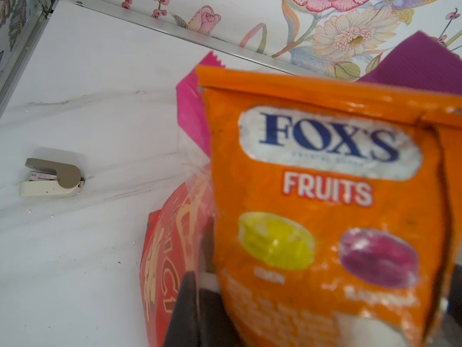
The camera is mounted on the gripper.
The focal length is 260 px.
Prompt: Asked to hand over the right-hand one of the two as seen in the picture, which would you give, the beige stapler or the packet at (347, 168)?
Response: the packet

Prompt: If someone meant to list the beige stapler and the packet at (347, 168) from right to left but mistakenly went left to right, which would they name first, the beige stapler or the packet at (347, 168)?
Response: the beige stapler

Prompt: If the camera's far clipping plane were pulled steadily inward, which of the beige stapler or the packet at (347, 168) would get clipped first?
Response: the beige stapler

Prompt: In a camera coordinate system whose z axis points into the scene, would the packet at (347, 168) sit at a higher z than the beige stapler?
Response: no

